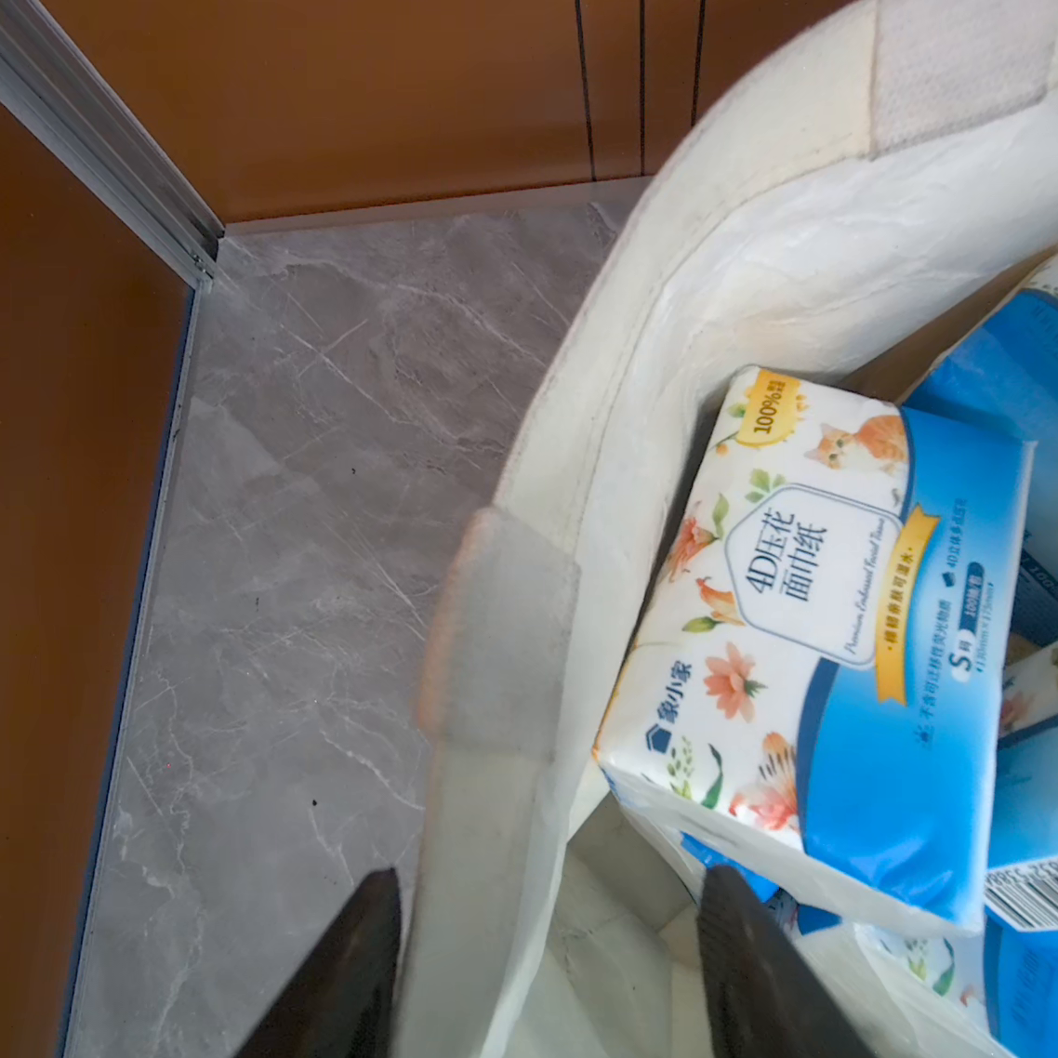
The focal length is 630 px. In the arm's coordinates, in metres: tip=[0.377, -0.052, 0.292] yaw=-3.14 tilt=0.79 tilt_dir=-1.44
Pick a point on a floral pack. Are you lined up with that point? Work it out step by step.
Floral pack: pixel (800, 718)
Going straight down, the gripper lands at: (619, 799)
Gap right in the picture ≈ 0.053 m
Gap up in the picture ≈ 0.029 m
Picture right, in the arm's axes = (cos(yaw), sin(yaw)) = (cos(-3.14), sin(-3.14)) = (-1.000, -0.002)
Picture up, in the arm's axes = (-sin(yaw), cos(yaw)) = (0.002, -1.000)
Move = gap right × picture right + gap up × picture up = 0.053 × (-1.000, -0.002) + 0.029 × (0.002, -1.000) = (-0.053, -0.029) m
New position = tip + move = (0.377, -0.052) + (-0.053, -0.029) = (0.324, -0.081) m
Distance to move = √((-0.053)² + (-0.029)²) = 0.060 m
Lined up (within 0.02 m)? 0.060 ≥ 0.02, so no
